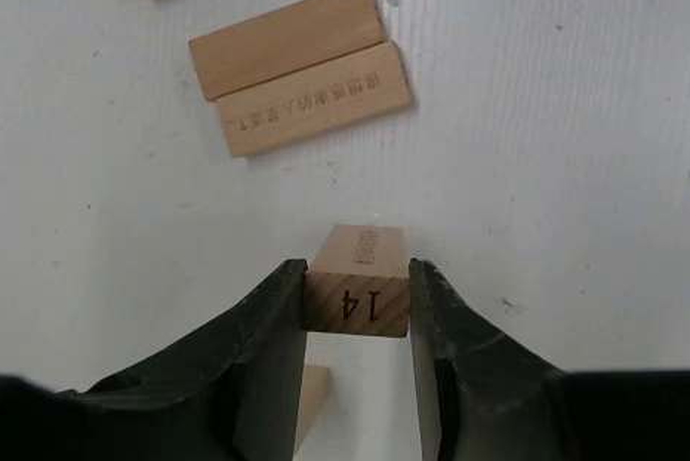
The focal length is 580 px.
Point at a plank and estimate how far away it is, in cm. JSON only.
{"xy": [342, 91], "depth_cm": 21.9}
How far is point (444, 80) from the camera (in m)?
0.23
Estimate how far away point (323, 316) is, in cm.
11.9
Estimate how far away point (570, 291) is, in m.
0.23
